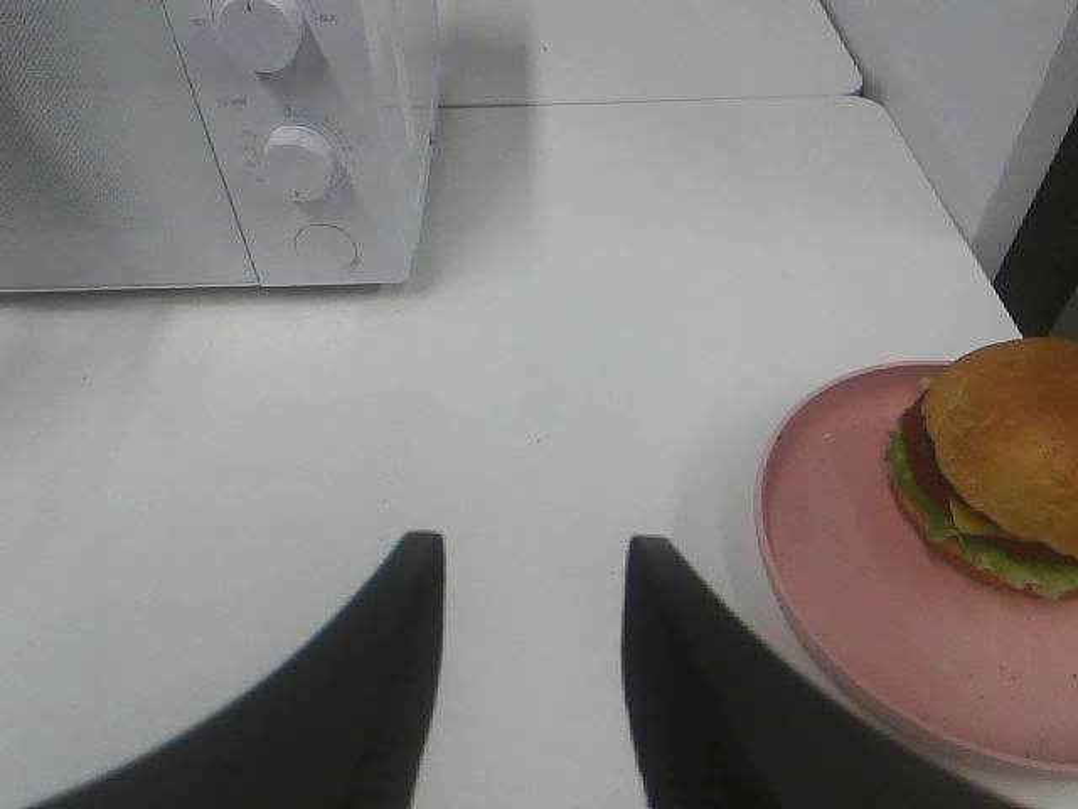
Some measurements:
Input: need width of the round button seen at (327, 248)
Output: 31 millimeters.
